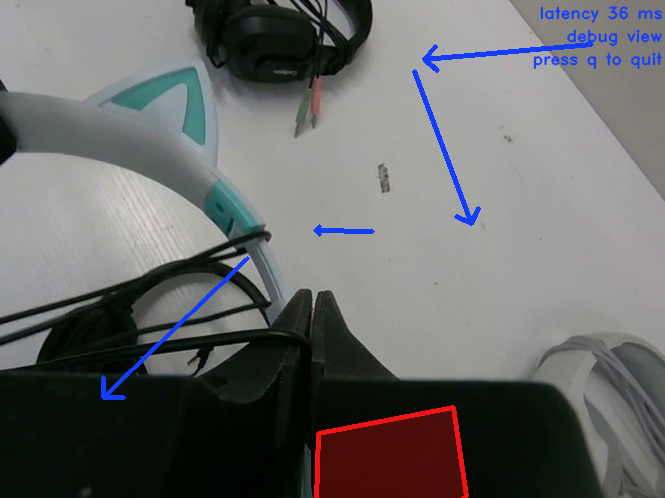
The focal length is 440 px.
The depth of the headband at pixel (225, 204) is 17 centimetres.
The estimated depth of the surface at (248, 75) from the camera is 40 centimetres.
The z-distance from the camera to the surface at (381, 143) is 45 centimetres.
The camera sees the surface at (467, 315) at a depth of 42 centimetres.
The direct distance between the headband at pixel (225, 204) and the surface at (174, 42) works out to 33 centimetres.
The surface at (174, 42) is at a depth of 42 centimetres.
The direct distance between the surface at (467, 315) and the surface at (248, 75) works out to 30 centimetres.
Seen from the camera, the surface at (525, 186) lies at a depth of 48 centimetres.
